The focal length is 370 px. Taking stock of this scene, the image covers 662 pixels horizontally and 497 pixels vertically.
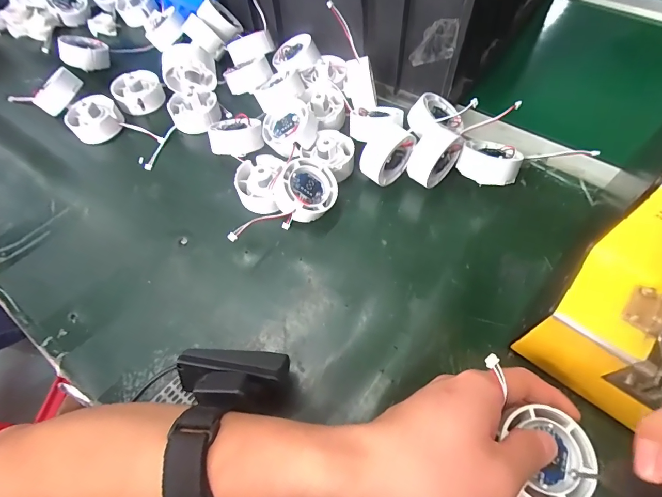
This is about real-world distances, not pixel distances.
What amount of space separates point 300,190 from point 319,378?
0.160 metres

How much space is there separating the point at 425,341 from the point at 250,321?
143 mm

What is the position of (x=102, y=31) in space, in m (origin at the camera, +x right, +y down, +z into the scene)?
(-0.331, -0.314, 0.540)

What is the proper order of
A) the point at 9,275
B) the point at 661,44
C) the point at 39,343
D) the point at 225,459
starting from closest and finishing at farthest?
1. the point at 225,459
2. the point at 39,343
3. the point at 9,275
4. the point at 661,44

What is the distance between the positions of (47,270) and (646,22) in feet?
2.540

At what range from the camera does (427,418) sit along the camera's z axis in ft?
0.638

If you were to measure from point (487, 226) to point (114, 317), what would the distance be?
0.341 m

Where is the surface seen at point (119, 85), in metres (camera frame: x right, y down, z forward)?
(-0.252, -0.194, 0.444)

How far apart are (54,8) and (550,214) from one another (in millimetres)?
706

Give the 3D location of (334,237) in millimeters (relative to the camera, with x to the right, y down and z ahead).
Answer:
(4, -10, 352)

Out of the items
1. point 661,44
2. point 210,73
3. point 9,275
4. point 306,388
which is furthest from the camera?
point 661,44

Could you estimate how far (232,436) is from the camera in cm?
19.7

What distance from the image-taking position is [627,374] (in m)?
0.213

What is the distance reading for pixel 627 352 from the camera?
203 mm

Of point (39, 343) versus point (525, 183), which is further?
point (525, 183)

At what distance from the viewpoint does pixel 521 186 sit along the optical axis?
0.358 metres

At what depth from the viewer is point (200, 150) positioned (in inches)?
16.48

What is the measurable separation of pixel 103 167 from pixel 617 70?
68.8 centimetres

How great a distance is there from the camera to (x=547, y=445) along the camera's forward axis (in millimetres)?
212

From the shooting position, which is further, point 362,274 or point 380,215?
point 380,215

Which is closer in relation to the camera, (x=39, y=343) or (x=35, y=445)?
(x=35, y=445)

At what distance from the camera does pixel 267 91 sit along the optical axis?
1.378ft

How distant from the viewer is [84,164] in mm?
413
